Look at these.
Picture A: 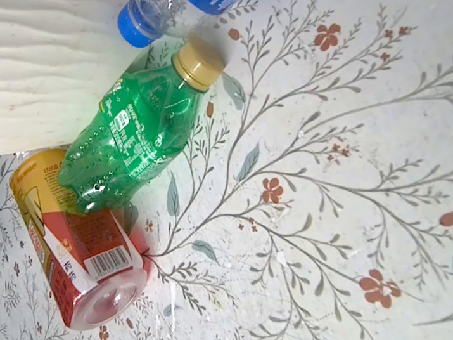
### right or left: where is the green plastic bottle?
Left.

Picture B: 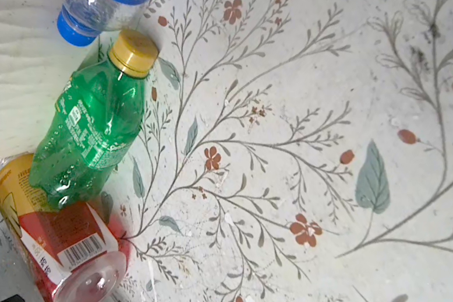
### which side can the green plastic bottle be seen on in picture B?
Left.

